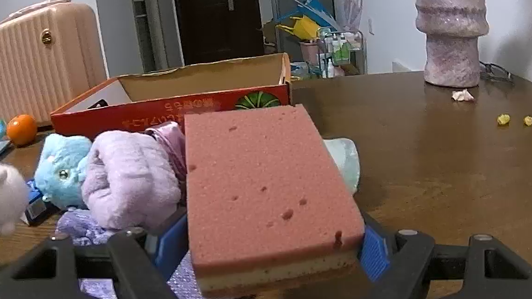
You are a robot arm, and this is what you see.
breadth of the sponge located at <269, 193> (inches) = 2.5
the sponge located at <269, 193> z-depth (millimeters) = 133
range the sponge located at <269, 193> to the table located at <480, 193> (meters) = 0.231
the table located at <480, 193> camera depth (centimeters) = 26.5
